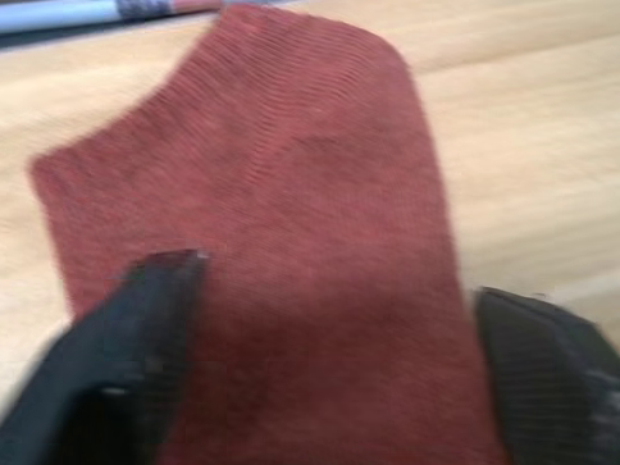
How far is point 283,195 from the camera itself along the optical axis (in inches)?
4.42

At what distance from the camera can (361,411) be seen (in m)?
0.094

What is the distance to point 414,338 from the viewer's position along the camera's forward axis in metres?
0.101

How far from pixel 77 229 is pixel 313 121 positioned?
2.32 inches

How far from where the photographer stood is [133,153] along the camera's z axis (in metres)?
0.118

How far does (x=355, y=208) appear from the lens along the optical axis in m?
0.113

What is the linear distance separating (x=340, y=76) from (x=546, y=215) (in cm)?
6.7

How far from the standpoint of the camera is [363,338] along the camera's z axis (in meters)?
0.100

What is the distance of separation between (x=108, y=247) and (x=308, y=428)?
0.187 ft

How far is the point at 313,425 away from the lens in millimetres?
92

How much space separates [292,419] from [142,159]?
0.068 m

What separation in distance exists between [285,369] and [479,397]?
0.038m

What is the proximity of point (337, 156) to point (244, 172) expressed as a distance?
0.072 ft

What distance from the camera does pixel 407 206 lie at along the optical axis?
4.61 inches

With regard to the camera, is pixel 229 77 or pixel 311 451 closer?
pixel 311 451

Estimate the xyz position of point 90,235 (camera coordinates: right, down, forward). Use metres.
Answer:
(-0.049, 0.001, 0.110)

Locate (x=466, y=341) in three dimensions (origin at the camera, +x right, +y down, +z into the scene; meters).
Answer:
(0.031, 0.022, 0.101)

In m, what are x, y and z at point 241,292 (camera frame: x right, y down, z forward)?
(-0.014, 0.012, 0.101)

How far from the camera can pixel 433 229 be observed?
116mm

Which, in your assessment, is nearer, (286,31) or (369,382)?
(369,382)
